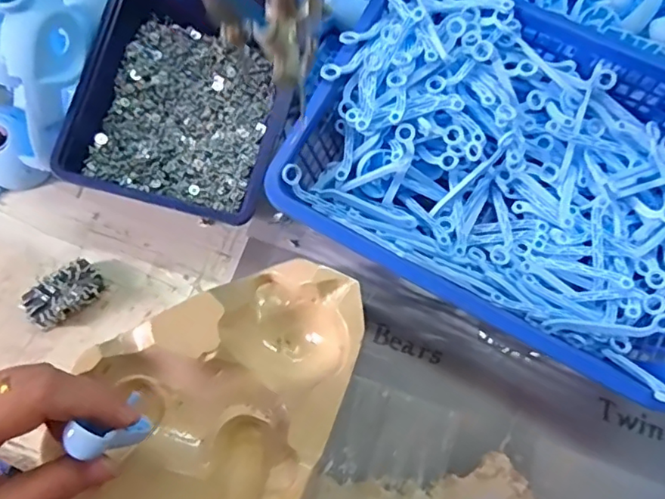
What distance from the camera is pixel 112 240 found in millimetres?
412

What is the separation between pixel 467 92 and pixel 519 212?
9.5 cm

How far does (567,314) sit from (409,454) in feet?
0.466

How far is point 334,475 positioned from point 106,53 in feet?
1.097

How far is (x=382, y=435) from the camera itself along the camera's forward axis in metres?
0.369

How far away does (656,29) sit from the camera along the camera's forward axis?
0.447 meters

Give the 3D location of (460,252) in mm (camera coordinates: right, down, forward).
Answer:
(91, 3, 401)

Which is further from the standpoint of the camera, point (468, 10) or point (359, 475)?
point (468, 10)

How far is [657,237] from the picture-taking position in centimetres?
38.6

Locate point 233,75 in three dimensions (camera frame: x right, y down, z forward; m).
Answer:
(-0.074, -0.130, 0.416)

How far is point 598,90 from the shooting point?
399mm

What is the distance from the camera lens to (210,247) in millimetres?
410

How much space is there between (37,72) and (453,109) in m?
0.280

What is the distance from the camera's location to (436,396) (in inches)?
14.93

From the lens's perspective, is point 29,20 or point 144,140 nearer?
point 29,20

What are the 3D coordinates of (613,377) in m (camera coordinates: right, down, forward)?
(0.175, 0.080, 0.350)

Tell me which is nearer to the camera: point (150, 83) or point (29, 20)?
point (29, 20)

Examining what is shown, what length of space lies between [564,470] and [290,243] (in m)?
0.241

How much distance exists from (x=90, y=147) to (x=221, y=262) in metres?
0.124

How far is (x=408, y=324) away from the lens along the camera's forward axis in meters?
0.402

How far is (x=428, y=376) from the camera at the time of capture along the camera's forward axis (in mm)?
385
